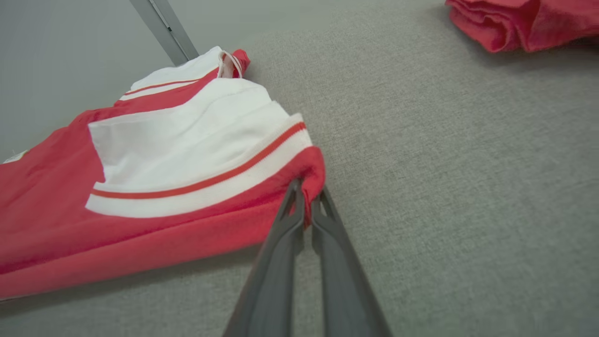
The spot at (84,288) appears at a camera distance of 14.6 centimeters.
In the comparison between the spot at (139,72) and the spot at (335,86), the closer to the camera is the spot at (335,86).
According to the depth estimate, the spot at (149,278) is 13.8 centimeters from the camera.
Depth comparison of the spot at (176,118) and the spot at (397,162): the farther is the spot at (176,118).
